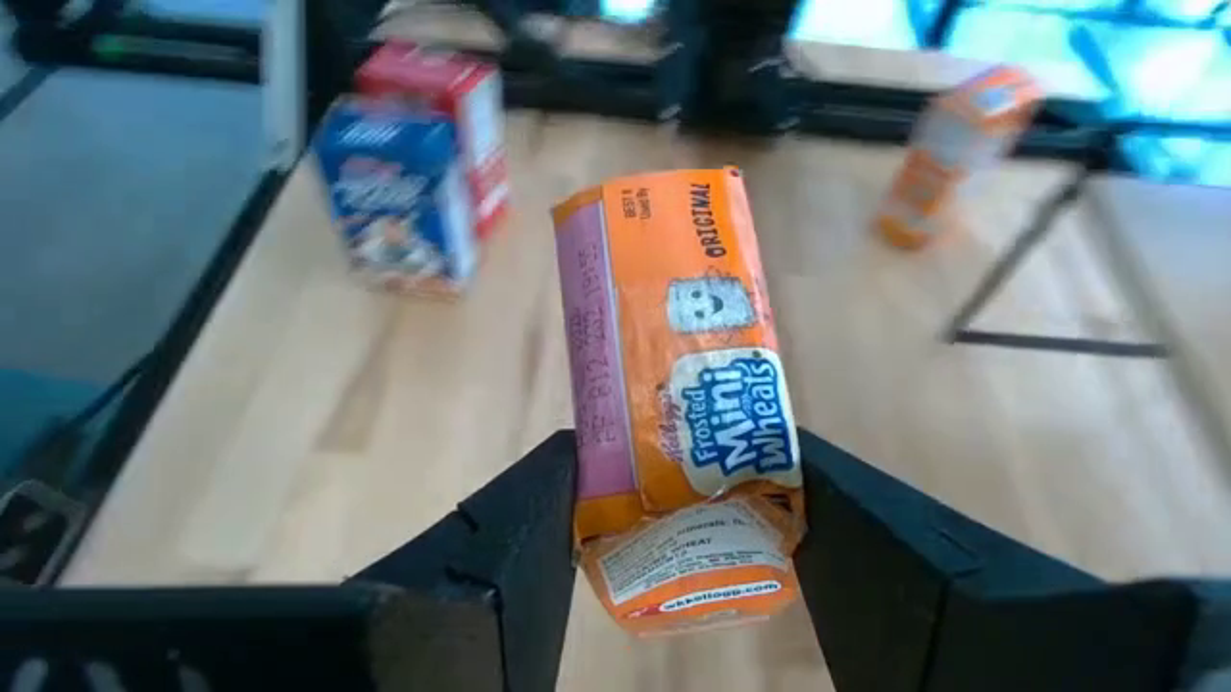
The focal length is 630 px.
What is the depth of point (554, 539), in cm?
8.3
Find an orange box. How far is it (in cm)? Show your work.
Location: (976, 118)
Endpoints: (916, 126), (976, 171)
Size in pixels = sqrt((976 - 916)**2 + (171 - 126)**2) = 75 px
Real size ~ 5.3 cm
Distance from the camera = focal length * real size / size in pixels = 630 * 5.3 / 75 = 44.5 cm
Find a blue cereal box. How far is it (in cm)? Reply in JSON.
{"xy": [387, 145], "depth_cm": 34.6}
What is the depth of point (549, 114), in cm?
58.3
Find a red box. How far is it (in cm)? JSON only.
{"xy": [443, 79], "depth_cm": 38.9}
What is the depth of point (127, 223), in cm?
156.2
